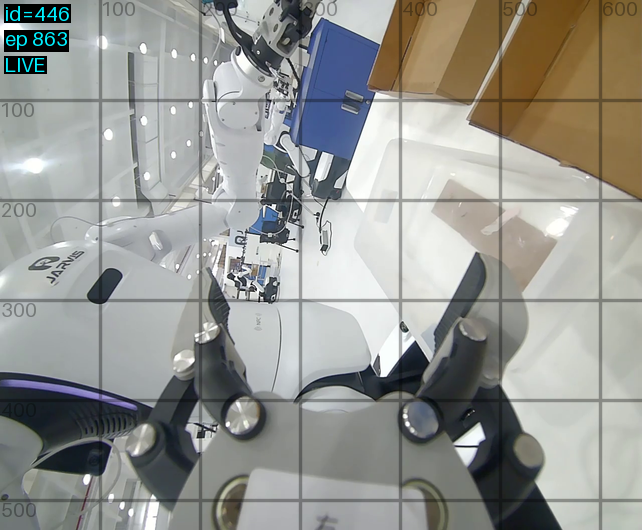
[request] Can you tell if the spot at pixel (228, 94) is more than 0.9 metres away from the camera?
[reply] No
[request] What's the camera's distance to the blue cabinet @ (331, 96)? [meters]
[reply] 1.30 metres
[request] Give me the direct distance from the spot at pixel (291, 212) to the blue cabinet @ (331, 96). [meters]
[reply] 2.37 metres
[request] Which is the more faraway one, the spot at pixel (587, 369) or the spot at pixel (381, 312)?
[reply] The spot at pixel (381, 312)
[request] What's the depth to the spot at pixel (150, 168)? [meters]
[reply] 4.69 metres
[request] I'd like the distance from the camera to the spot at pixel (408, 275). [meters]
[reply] 0.43 metres
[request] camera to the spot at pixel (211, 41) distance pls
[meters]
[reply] 5.56 metres
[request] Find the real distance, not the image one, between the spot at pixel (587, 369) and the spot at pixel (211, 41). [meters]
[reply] 8.15 metres
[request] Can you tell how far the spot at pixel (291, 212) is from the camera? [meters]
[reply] 3.59 metres
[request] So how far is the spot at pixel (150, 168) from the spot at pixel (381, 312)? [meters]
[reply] 5.45 metres
